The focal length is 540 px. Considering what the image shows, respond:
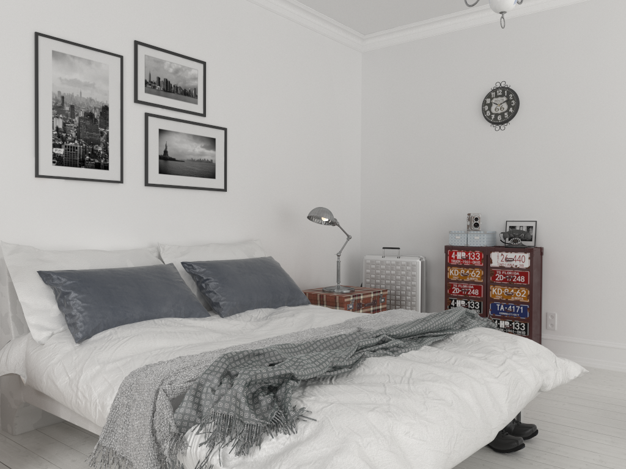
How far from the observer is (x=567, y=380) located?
2.79 meters

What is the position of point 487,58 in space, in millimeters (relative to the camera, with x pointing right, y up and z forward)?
(1541, 1552, 4786)

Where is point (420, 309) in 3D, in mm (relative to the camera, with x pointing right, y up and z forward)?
(987, -685, 4961)

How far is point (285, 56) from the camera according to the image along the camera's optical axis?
4678 mm

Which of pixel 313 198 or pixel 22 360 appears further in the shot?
pixel 313 198

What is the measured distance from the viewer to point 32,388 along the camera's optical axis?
2520mm

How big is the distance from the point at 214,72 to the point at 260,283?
1661 millimetres

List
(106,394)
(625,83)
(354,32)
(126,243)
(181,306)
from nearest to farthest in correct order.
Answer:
(106,394), (181,306), (126,243), (625,83), (354,32)

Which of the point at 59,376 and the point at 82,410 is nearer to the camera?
the point at 82,410

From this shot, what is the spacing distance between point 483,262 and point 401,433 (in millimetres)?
3079

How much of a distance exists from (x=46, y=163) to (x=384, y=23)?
11.2ft

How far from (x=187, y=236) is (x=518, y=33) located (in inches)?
128

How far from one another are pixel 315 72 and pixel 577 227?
8.63ft

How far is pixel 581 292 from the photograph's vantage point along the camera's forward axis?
4330 millimetres

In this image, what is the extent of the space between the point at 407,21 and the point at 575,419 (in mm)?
3706

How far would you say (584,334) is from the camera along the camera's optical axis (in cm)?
432

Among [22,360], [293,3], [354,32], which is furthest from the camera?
[354,32]

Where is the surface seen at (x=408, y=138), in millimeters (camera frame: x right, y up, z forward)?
(931, 937, 5275)

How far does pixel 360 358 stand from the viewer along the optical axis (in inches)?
91.1

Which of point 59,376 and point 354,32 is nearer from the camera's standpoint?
point 59,376

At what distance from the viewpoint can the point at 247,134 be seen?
4.34m

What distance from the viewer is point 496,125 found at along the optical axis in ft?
15.6

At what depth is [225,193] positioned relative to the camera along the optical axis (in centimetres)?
416
